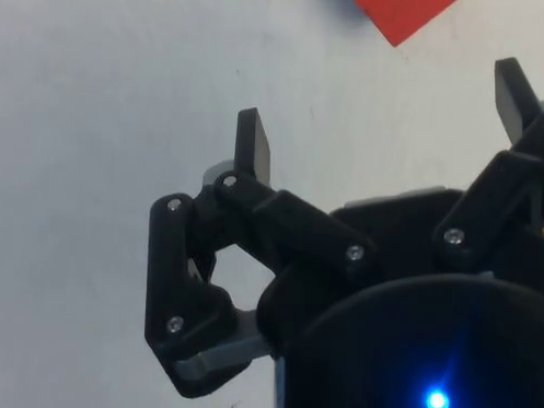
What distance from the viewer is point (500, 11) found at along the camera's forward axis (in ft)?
1.38

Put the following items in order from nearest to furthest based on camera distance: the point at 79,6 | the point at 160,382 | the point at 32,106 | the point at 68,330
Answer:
the point at 79,6 < the point at 32,106 < the point at 68,330 < the point at 160,382

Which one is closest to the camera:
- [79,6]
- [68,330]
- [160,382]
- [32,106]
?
[79,6]

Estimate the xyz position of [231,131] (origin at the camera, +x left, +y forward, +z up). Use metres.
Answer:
(0.028, 0.460, 0.050)

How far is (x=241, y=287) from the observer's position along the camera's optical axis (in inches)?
21.46

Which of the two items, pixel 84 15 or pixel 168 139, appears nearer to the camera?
pixel 84 15

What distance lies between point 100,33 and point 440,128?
0.778 feet

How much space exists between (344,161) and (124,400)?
31.2cm

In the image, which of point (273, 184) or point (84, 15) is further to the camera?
point (273, 184)

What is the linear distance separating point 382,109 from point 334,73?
4.5 centimetres

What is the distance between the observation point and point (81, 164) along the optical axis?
470 millimetres

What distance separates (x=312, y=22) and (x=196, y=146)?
11.8 cm

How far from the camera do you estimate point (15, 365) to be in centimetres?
58.2

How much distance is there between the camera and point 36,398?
60.8cm

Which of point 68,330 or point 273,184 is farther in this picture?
point 68,330

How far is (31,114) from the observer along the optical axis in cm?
44.6

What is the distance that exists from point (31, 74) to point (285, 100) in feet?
0.53

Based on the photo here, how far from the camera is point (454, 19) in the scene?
42.1 centimetres

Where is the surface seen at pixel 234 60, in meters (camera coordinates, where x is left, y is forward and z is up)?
(0.024, 0.430, 0.093)

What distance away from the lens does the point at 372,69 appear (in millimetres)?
439

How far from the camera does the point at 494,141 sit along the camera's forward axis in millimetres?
477

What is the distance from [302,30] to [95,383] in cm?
36.8

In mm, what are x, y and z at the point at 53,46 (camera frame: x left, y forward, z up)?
(135, 419, 98)
